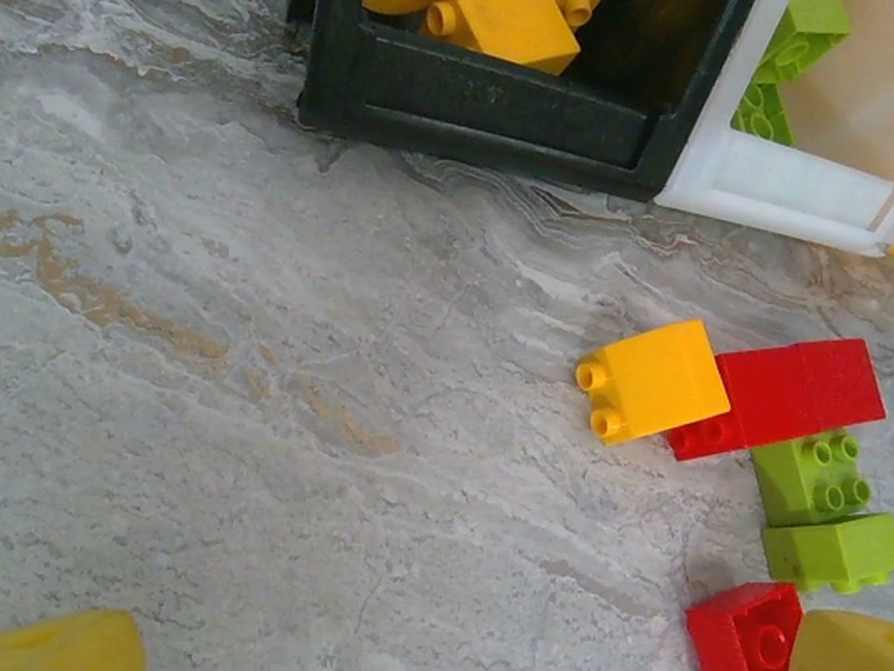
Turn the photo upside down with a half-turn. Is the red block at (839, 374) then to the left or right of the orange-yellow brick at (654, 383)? left
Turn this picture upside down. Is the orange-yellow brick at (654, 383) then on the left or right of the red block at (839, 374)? right
